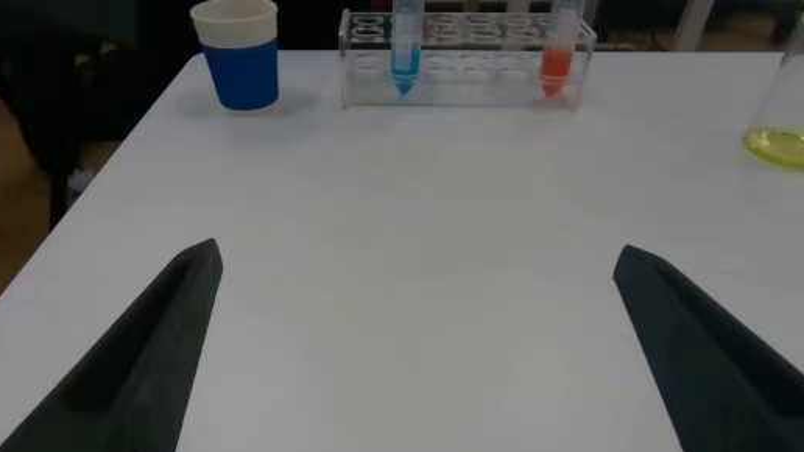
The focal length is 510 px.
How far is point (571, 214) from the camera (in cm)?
37.9
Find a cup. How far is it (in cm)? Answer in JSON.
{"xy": [246, 83], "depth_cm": 47.1}
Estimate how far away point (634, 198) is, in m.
0.395
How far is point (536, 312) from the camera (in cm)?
30.6
